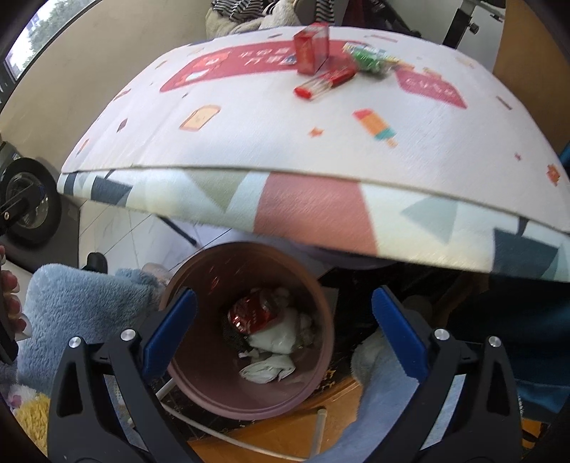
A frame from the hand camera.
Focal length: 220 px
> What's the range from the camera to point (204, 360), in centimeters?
Approximately 32.8 centimeters.
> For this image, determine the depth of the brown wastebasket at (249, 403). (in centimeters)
It's roughly 24.5 centimeters from the lens.
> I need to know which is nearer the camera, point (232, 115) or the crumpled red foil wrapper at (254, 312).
Closer: point (232, 115)
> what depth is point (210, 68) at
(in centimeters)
Estimated at 30.0 centimeters.
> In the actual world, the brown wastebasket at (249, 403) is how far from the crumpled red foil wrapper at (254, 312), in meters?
Approximately 0.195 meters.
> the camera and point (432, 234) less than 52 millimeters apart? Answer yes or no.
no
